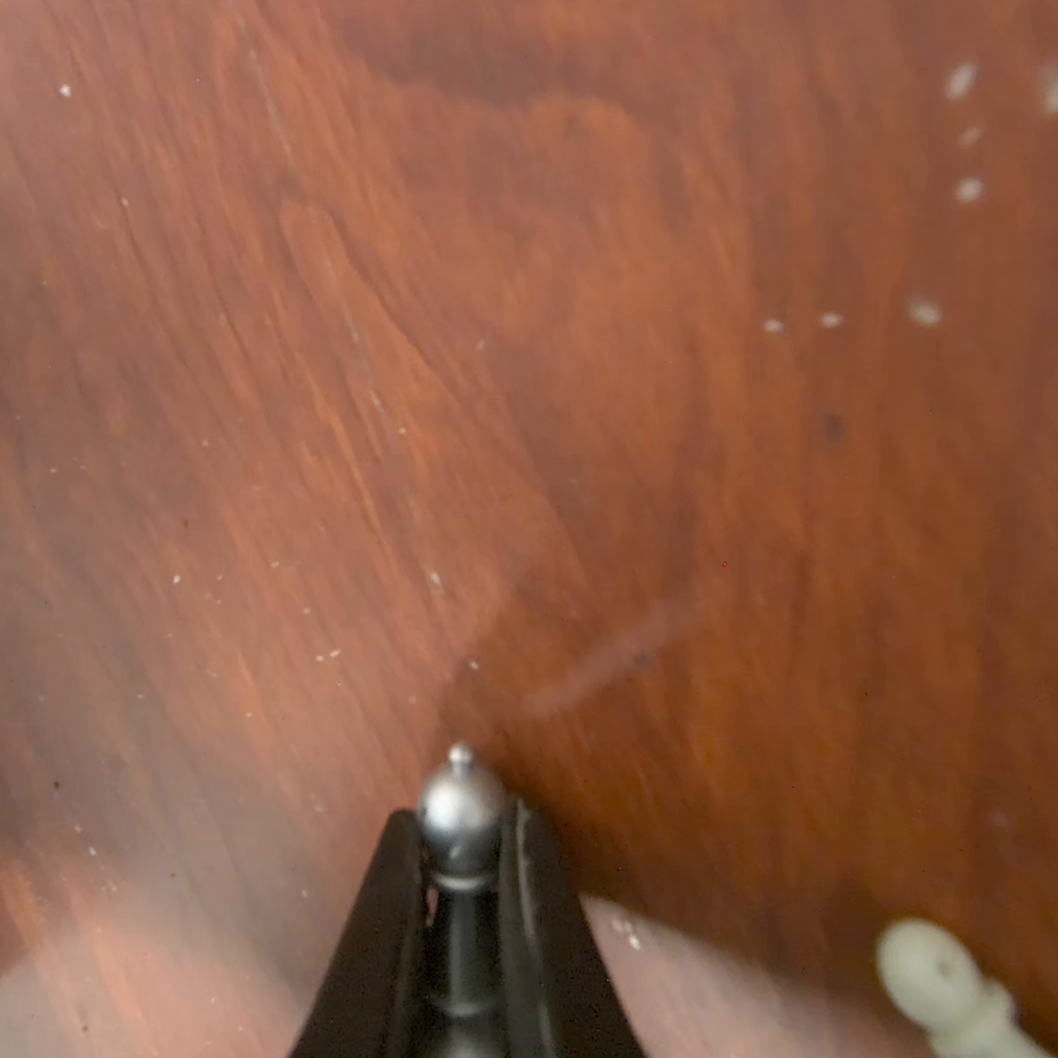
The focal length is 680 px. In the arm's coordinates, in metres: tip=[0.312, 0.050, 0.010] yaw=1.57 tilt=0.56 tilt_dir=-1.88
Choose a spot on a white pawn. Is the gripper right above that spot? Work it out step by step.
White pawn: at (941, 993)
Going straight down, the gripper lands at: (485, 839)
Error right in the image ≈ 0.052 m
Error up in the image ≈ 0.015 m (measured parallel to the ground, though from here the point appears below the landing spot)
Image right, in the arm's axes = (cos(yaw), sin(yaw)) = (cos(1.57), sin(1.57)) = (0.001, 1.000)
Image up, in the arm's axes = (-sin(yaw), cos(yaw)) = (-1.000, 0.001)
Move = error right × image right + error up × image up = 0.052 × (0.001, 1.000) + 0.015 × (-1.000, 0.001) = (-0.015, 0.052) m
New position = tip + move = (0.312, 0.050) + (-0.015, 0.052) = (0.297, 0.102) m
Length of the move = √((-0.015)² + 0.052²) = 0.054 m
Lined up (within 0.02 m)? 0.054 ≥ 0.02, so no
